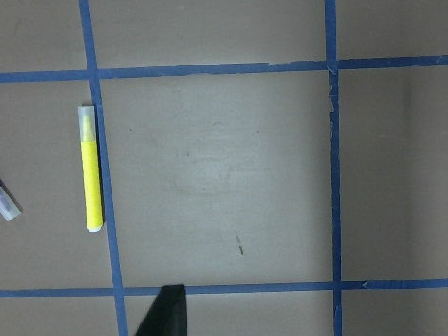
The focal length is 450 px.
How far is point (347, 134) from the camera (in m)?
0.458
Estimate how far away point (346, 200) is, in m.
0.472
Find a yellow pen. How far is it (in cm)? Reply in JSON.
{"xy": [90, 170], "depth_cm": 45.9}
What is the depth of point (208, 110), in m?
0.456
